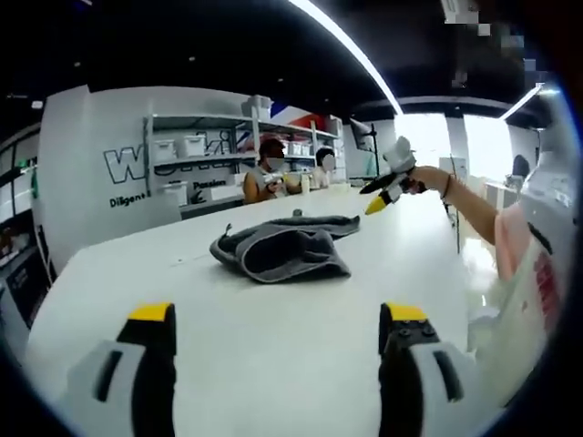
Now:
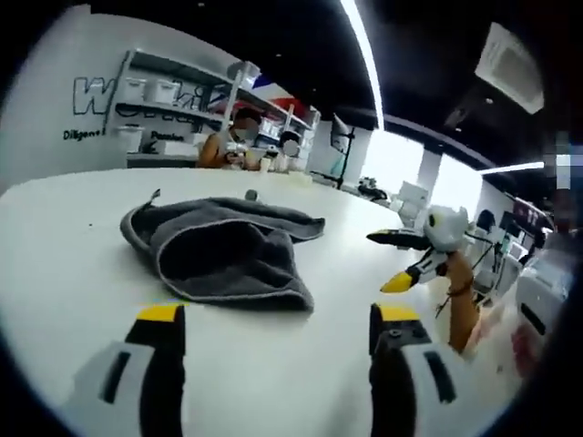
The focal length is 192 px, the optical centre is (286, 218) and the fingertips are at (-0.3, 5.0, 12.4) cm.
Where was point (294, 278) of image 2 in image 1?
[332, 256]
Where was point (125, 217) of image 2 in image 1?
[212, 244]
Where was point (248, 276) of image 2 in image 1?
[301, 261]
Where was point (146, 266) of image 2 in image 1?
[232, 271]
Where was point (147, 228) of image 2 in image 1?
[229, 249]
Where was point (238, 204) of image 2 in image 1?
[288, 221]
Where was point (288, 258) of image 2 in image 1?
[327, 245]
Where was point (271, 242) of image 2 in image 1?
[314, 238]
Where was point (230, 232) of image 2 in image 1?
[287, 236]
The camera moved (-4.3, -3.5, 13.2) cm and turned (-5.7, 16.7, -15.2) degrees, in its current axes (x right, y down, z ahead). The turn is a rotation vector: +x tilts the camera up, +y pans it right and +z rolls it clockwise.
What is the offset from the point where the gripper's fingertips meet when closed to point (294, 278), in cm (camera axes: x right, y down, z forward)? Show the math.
In image 1: (332, 256)
Lens distortion: small
With the camera's turn undone = (332, 256) rotated by (5.7, -16.7, 15.2) degrees = (267, 239)
Shift in y = 239 − 278 = -39 px
Pixels from centre = 239 − 218 = 21 px
Depth = (focal length × move down − pixels from centre × move ahead) ÷ shift = (192 × (-3.5) − 21 × 13.2) ÷ (-39) = (-672 − 277.2) ÷ (-39) = -949.2 ÷ (-39) = 24.3 cm
Right of the camera ≈ 1.1 cm
Down from the camera ≈ 7.8 cm
Offset = (right, down, depth) − fingertips = (1.1, 7.8, 24.3) − (-0.3, 5.0, 12.4) = (1.4, 2.8, 11.9) cm
Would closing now pinch that exact spot? no
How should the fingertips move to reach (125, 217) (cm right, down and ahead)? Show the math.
In image 1: (212, 244)
Lens distortion: too large to triangulate
Depth by eye ≈ 21.2 cm
Right of the camera ≈ -24.1 cm
Down from the camera ≈ -0.2 cm
Offset = (right, down, depth) − fingertips = (-24.1, -0.2, 21.2) − (-0.3, 5.0, 12.4) = (-23.8, -5.2, 8.8) cm
Would closing now pinch that exact spot? no
